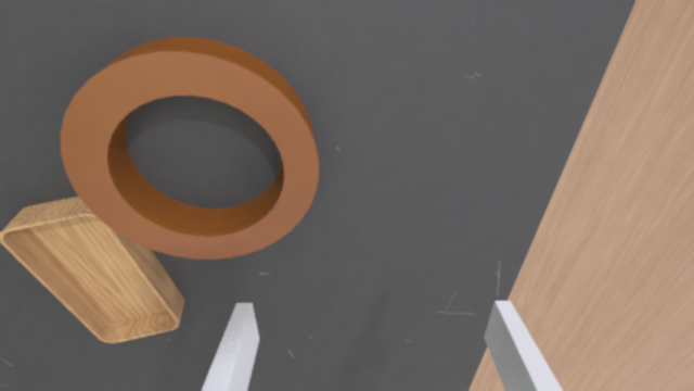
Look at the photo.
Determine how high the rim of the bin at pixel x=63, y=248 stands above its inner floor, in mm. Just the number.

16

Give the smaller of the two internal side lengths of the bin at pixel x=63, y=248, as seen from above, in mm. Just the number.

48

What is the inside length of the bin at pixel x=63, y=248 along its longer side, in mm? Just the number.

98

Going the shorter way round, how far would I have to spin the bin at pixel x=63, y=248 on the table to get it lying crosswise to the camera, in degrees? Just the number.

82

